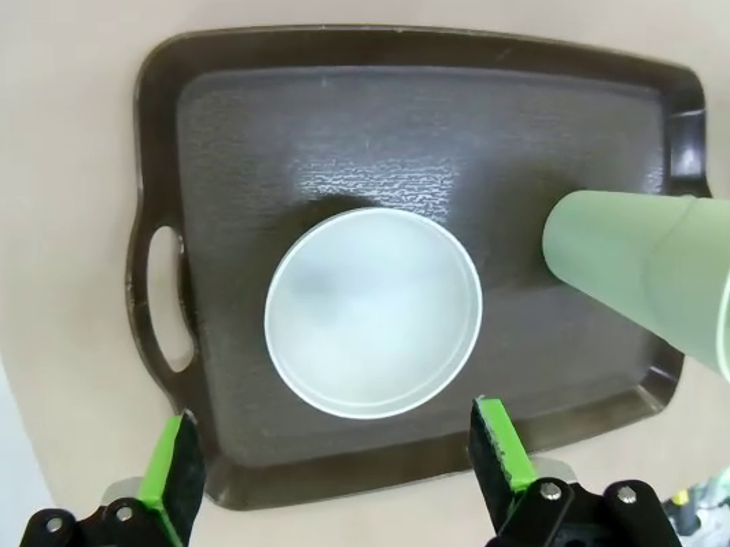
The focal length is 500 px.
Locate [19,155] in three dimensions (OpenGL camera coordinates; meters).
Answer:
(-0.206, 0.070, -0.242)

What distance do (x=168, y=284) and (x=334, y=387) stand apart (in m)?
0.114

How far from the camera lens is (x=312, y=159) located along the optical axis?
281 mm

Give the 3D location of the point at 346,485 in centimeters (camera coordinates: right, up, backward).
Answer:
(-1.3, -14.3, -31.5)

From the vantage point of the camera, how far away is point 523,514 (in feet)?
0.293

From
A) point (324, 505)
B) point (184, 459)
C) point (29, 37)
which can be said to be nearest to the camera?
point (184, 459)

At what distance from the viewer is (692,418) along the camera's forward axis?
42.7 cm

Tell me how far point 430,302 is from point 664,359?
9.76 inches

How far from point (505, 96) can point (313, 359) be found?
20.1 centimetres

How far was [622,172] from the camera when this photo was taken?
1.080 ft

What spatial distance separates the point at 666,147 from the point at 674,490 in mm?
384

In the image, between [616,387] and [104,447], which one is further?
[616,387]

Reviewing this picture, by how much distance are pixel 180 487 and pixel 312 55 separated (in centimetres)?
23.0

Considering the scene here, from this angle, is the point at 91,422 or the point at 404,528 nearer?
the point at 91,422

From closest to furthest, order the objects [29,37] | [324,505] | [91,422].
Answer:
1. [29,37]
2. [91,422]
3. [324,505]

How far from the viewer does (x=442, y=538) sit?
380 millimetres

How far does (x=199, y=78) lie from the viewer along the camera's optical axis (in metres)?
0.257

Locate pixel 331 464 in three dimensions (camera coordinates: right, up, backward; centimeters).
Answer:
(-2.4, -13.2, -32.7)

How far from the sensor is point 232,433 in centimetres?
31.2

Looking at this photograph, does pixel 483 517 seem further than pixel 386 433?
Yes

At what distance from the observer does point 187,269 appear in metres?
0.279

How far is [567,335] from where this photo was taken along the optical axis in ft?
1.153

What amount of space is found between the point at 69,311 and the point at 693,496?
2.906 feet
